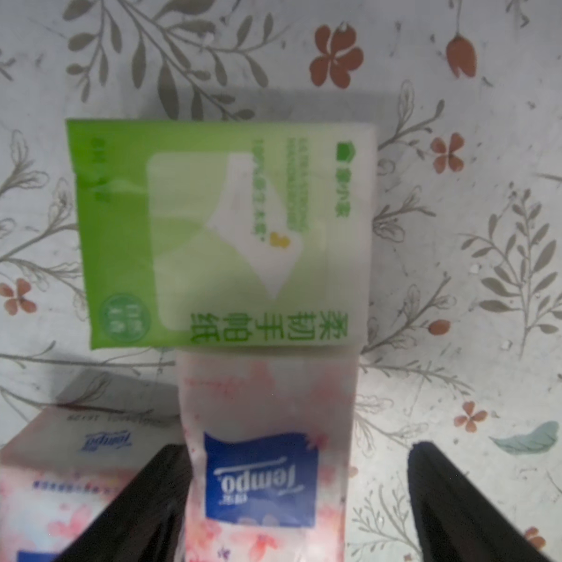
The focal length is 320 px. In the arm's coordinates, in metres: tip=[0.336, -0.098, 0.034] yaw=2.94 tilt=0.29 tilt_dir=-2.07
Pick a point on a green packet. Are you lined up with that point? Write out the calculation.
Green packet: pixel (227, 213)
Where the gripper would land: (294, 459)
Error right in the picture ≈ -0.016 m
Error up in the picture ≈ 0.068 m
Picture right, in the arm's axes = (cos(yaw), sin(yaw)) = (cos(2.94), sin(2.94)) = (-0.980, 0.200)
Picture up, in the arm's axes = (-sin(yaw), cos(yaw)) = (-0.200, -0.980)
Move = error right · picture right + error up · picture up = -0.016 · (-0.980, 0.200) + 0.068 · (-0.200, -0.980) = (0.002, -0.070) m
New position = tip + move = (0.336, -0.098) + (0.002, -0.070) = (0.338, -0.168) m
Length of the move = √(0.002² + (-0.070)²) = 0.070 m
Lined up (within 0.02 m)? 0.070 ≥ 0.02, so no
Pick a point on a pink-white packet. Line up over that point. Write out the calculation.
Pink-white packet: pixel (268, 408)
Where the gripper would land: (294, 459)
Error right in the picture ≈ -0.007 m
Error up in the picture ≈ 0.020 m
Picture right, in the arm's axes = (cos(yaw), sin(yaw)) = (cos(2.94), sin(2.94)) = (-0.980, 0.200)
Picture up, in the arm's axes = (-sin(yaw), cos(yaw)) = (-0.200, -0.980)
Move = error right · picture right + error up · picture up = -0.007 · (-0.980, 0.200) + 0.020 · (-0.200, -0.980) = (0.003, -0.021) m
New position = tip + move = (0.336, -0.098) + (0.003, -0.021) = (0.339, -0.119) m
Length of the move = √(0.003² + (-0.021)²) = 0.021 m
Lined up before moving (within 0.02 m)? 0.021 ≥ 0.02, so no
